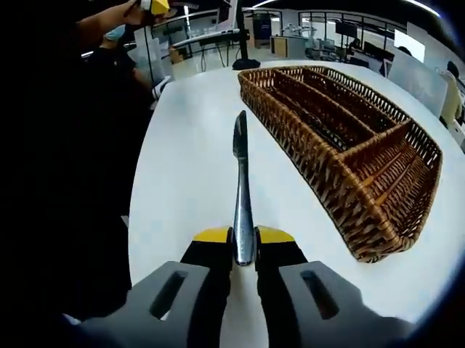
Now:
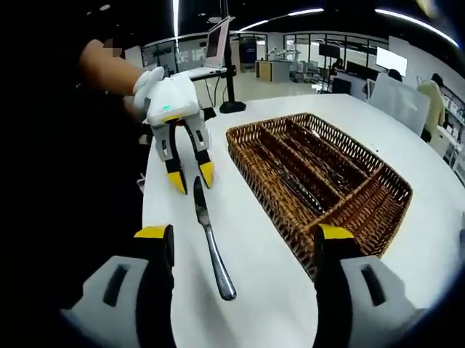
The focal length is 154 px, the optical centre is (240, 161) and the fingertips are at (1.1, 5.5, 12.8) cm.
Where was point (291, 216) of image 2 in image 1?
[320, 140]
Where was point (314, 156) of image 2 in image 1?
[336, 100]
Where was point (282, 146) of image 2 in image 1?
[300, 86]
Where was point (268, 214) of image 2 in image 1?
[287, 152]
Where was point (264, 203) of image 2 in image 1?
[282, 140]
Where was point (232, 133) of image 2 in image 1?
[245, 75]
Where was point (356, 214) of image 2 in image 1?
[388, 166]
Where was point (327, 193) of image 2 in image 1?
[356, 130]
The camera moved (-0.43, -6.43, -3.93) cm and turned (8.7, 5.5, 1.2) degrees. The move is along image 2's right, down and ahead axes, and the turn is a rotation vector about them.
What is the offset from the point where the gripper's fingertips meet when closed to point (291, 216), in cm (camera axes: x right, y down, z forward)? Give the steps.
In image 1: (320, 140)
Lens distortion: too large to triangulate
Estimated depth ~ 16.2 cm
Right of the camera ~ 5.9 cm
Down from the camera ~ 6.3 cm
Offset = (right, down, depth) - fingertips = (5.9, 6.3, 16.2) - (1.1, 5.5, 12.8) = (4.8, 0.8, 3.4) cm
Between the fingers? no
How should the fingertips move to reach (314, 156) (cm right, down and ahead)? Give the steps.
In image 1: (336, 100)
Lens distortion: too large to triangulate
Estimated depth ~ 30.9 cm
Right of the camera ~ 16.3 cm
Down from the camera ~ -1.0 cm
Offset = (right, down, depth) - fingertips = (16.3, -1.0, 30.9) - (1.1, 5.5, 12.8) = (15.2, -6.5, 18.1) cm
Between the fingers? no
